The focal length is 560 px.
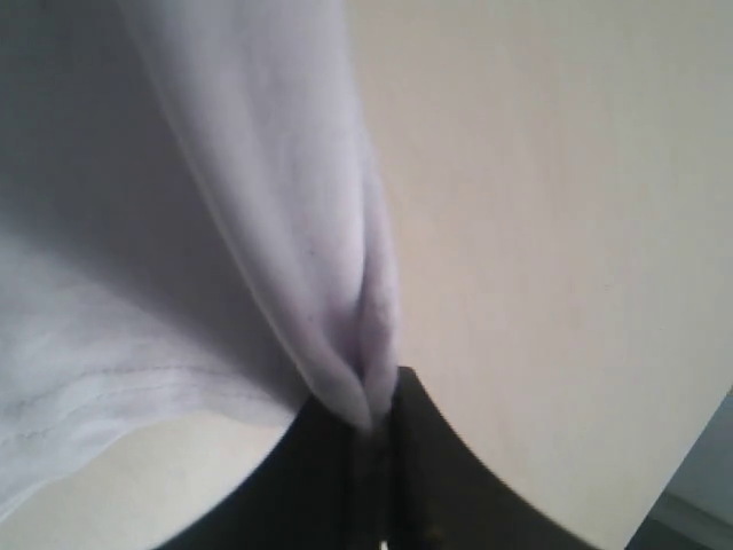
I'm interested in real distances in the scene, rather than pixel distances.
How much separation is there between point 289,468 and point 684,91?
1.182 feet

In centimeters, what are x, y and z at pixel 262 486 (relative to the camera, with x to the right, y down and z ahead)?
(-1.3, 3.0, 7.4)

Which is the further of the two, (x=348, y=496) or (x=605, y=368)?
(x=605, y=368)

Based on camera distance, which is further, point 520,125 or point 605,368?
point 605,368

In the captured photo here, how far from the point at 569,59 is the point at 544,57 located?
2.0 centimetres

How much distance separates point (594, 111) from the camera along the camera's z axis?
0.288 m

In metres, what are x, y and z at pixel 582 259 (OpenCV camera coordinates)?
(0.120, 0.003, 0.313)

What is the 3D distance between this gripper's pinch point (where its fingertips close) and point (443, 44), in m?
0.143

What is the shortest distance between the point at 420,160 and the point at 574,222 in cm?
12.3

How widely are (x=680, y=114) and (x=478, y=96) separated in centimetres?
19.3

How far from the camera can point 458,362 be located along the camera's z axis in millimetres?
262

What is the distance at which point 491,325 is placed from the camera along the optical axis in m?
0.272

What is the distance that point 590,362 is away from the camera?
342 millimetres

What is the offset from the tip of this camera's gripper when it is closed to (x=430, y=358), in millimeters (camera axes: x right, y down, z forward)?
(29, 14, 128)

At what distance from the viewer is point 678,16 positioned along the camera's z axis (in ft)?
1.058

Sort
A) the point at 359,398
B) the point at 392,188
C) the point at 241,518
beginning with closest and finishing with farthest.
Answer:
the point at 241,518
the point at 359,398
the point at 392,188

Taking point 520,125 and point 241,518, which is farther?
point 520,125

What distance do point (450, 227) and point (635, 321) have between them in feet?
0.653

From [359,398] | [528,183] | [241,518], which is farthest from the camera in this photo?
[528,183]

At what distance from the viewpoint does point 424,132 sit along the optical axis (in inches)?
8.41

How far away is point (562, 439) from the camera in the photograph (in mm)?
339

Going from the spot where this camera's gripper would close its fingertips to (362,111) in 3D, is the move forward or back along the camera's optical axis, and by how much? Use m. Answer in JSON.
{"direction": "forward", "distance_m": 0.072}

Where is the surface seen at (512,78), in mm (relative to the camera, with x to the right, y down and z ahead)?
(63, -75, 241)

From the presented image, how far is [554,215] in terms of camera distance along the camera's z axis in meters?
0.286

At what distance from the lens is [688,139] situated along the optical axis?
0.366 m

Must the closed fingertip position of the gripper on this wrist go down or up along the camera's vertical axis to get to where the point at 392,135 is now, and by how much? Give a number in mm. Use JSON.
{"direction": "up", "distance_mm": 74}

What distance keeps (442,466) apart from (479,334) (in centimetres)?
19.3
